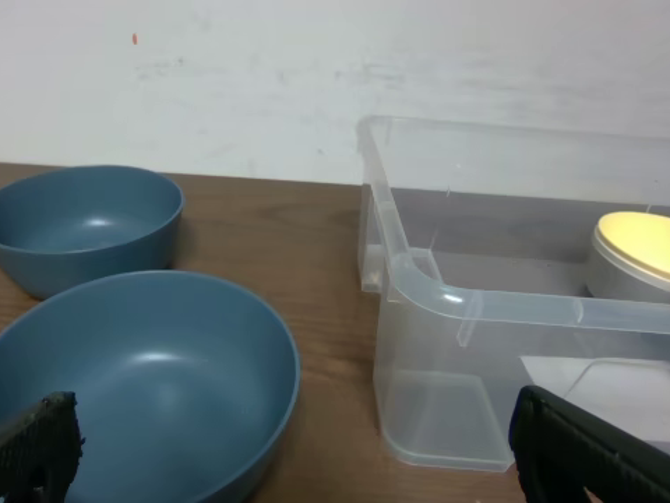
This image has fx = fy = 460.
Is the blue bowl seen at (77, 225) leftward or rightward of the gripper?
left
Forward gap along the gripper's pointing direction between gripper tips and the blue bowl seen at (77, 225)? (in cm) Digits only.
35.4
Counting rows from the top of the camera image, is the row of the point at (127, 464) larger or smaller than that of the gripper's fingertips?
larger
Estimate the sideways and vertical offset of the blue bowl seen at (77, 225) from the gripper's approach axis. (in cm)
left by 21.4, down by 10.6
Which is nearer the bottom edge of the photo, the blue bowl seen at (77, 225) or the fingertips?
the fingertips
